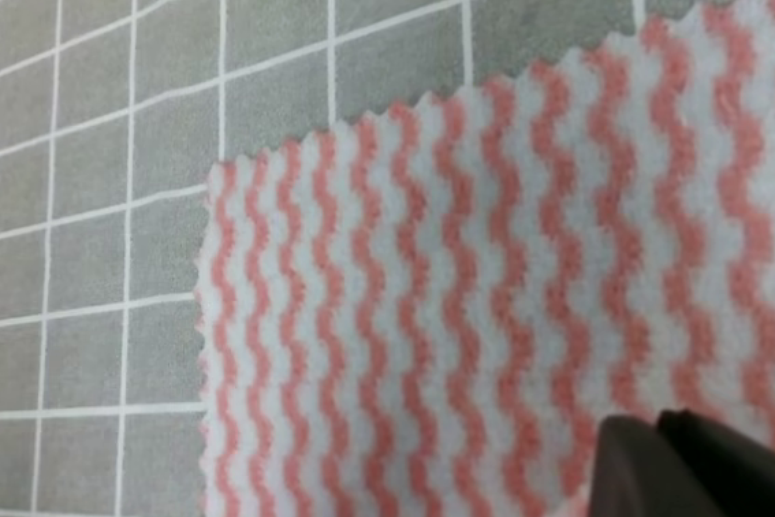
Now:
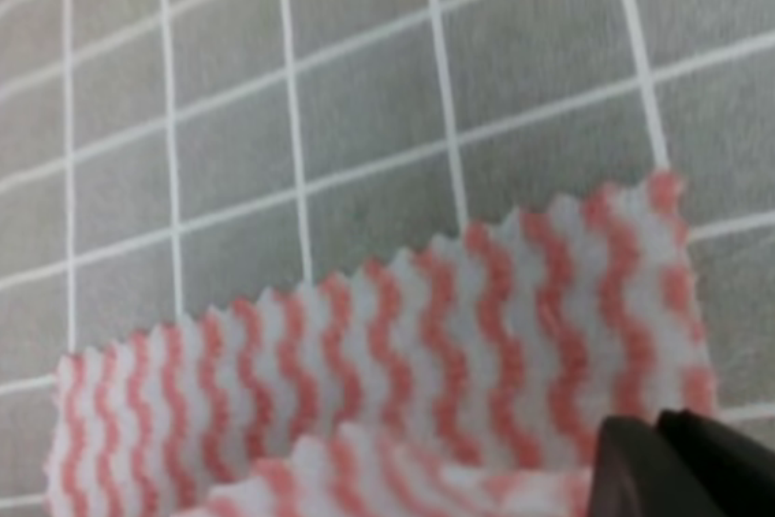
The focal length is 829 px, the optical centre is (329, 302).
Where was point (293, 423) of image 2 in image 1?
[446, 219]
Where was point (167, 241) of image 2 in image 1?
[322, 53]
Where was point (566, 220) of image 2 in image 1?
[751, 14]
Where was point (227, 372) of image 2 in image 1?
[380, 173]
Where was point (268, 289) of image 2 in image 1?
[427, 93]
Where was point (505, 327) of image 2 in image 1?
[679, 118]
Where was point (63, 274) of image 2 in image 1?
[214, 90]
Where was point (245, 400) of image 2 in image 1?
[398, 199]
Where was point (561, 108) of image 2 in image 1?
out of view
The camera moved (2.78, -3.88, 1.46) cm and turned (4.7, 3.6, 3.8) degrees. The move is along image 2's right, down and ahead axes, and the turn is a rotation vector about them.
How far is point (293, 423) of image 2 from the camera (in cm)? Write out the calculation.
Match in image 1: (446, 219)
Lens distortion: small
Corrected for the turn = (446, 219) rotated by (-4.7, -3.6, -3.8) degrees = (389, 282)
Disparity in y = 282 - 423 = -141 px
Pixels from centre = 282 - 302 = -20 px
Depth = (focal length * move down - pixels from centre * move ahead) / disparity = (829 * (-3.88) - (-20) * 1.46) / (-141) = (-3216.52 - (-29.2)) / (-141) = -3187.32 / (-141) = 22.6 cm
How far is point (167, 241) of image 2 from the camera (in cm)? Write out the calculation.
Match in image 1: (322, 53)
Lens distortion: small
Corrected for the turn = (322, 53) rotated by (-4.7, -3.6, -3.8) degrees = (257, 128)
Disparity in y = 128 - 241 = -113 px
Pixels from centre = 128 - 302 = -174 px
Depth = (focal length * move down - pixels from centre * move ahead) / disparity = (829 * (-3.88) - (-174) * 1.46) / (-113) = (-3216.52 - (-254.04)) / (-113) = -2962.48 / (-113) = 26.2 cm
